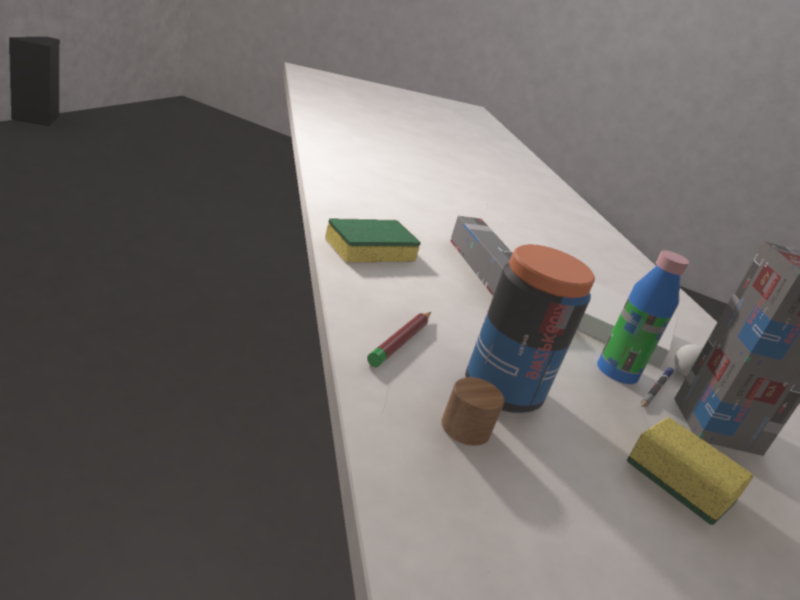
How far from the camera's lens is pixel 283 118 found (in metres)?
3.97

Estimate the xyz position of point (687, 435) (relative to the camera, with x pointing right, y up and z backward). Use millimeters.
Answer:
(271, -128, -616)

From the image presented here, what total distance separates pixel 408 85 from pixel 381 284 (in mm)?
3043

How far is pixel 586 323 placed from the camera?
2.697 ft

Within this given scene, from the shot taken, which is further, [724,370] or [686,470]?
[724,370]

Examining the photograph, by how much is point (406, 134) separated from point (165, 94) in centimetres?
308.4

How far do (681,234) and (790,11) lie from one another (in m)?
1.08

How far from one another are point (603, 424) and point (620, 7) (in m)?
2.99

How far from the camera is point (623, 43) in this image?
3147 millimetres

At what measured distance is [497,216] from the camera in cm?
113.5

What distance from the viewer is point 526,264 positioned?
579 mm

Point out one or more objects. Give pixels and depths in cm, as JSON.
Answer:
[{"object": "pen", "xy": [657, 387], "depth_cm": 73.7}, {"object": "cylinder", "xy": [472, 411], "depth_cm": 56.0}]

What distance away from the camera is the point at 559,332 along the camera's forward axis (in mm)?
589

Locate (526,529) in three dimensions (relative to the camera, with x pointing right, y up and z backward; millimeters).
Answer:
(98, -178, -507)

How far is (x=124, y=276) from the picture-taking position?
7.169 ft

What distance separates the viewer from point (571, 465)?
23.22 inches

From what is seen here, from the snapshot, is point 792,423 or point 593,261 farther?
point 593,261
